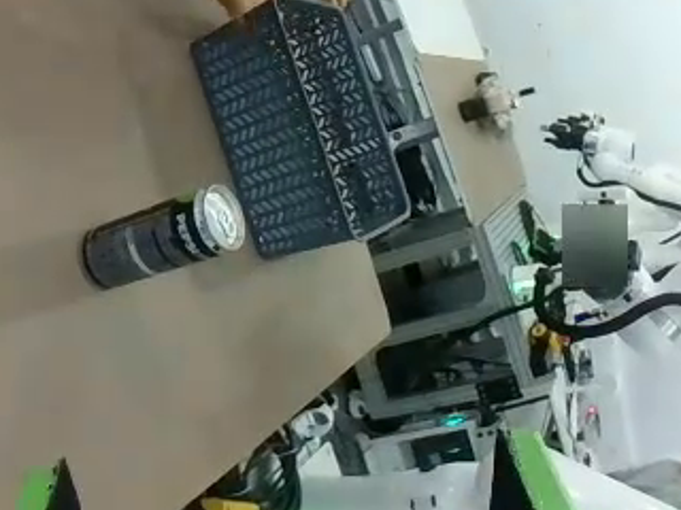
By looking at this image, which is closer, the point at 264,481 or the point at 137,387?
the point at 137,387

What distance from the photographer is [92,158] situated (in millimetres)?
683

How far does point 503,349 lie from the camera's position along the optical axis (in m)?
2.867

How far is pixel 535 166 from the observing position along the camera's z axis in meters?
4.363

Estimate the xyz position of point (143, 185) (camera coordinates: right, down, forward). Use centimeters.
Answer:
(-19.3, -6.8, 74.3)

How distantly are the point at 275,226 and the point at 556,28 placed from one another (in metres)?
3.842

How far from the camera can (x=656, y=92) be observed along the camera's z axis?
416.4 centimetres

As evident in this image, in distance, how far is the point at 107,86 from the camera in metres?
0.725

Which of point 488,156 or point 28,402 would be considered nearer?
point 28,402

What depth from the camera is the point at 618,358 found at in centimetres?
279.0

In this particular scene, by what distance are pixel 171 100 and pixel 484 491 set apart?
1.982ft

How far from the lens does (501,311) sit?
2.603 m

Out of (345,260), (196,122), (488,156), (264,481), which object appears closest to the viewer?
(196,122)

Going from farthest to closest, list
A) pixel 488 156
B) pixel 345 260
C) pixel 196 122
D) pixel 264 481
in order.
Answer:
pixel 488 156 → pixel 345 260 → pixel 264 481 → pixel 196 122

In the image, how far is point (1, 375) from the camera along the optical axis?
20.96 inches

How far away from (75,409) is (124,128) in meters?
0.290

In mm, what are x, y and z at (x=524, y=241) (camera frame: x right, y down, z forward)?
(764, -53, 3149)

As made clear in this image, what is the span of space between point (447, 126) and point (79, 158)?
194.1 cm

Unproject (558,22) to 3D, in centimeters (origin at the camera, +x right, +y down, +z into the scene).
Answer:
(128.7, -132.9, 424.4)

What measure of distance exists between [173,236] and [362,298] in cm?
58.4

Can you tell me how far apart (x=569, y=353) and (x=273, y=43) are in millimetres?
2348

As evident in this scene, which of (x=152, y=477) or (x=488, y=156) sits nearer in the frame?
(x=152, y=477)

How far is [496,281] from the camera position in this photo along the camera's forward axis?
2.588 m
